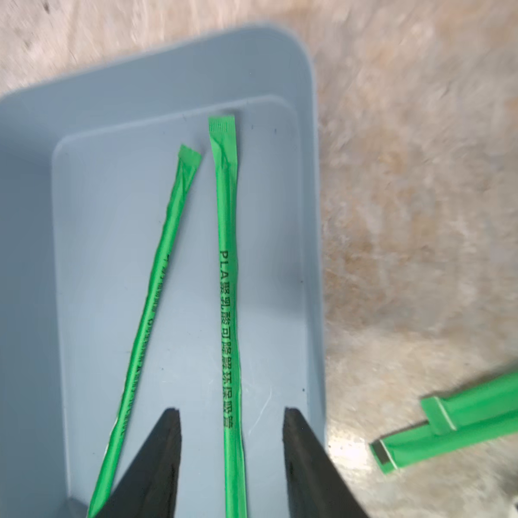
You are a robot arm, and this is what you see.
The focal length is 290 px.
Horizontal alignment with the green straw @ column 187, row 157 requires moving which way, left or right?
Going by the photo, left.
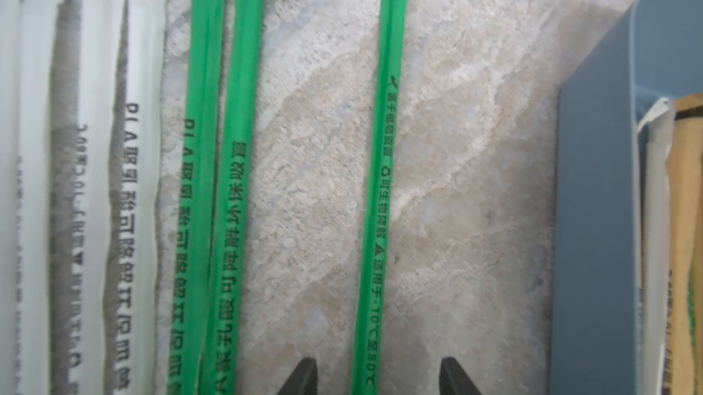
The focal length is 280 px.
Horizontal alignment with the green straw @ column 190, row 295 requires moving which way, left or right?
Going by the photo, left.
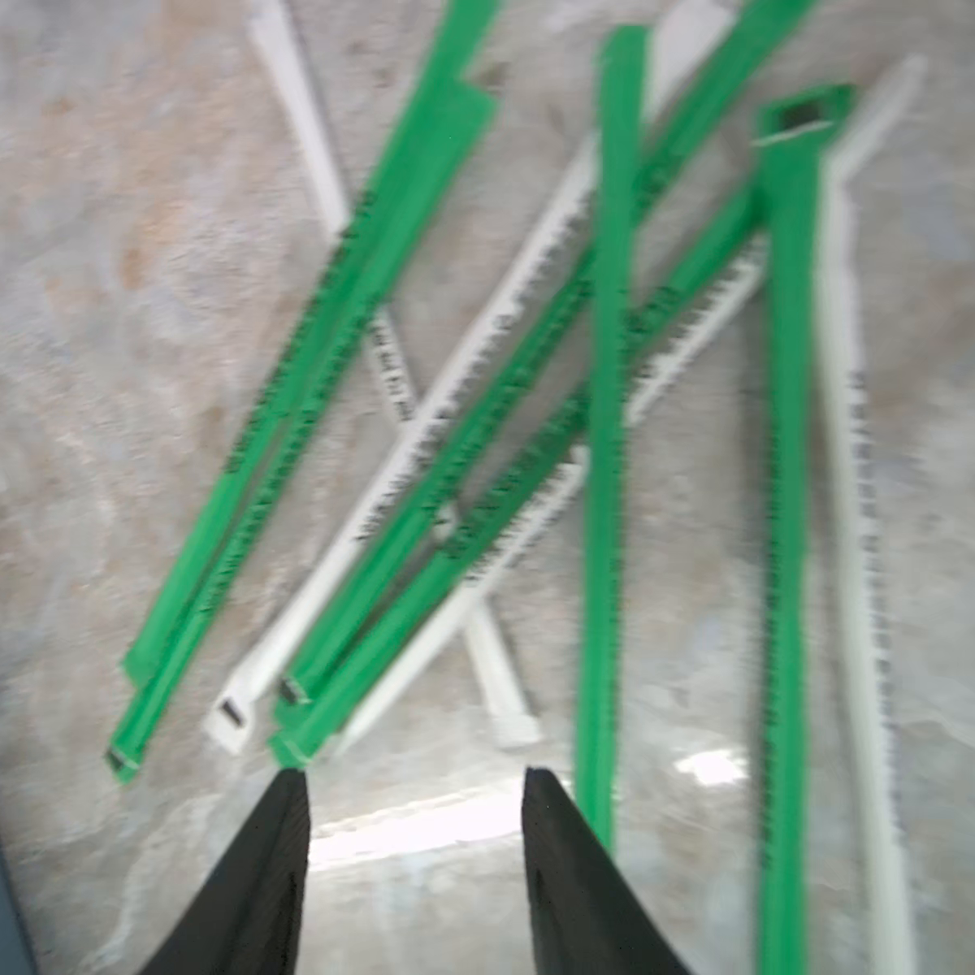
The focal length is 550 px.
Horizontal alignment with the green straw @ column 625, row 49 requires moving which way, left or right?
Going by the photo, right.
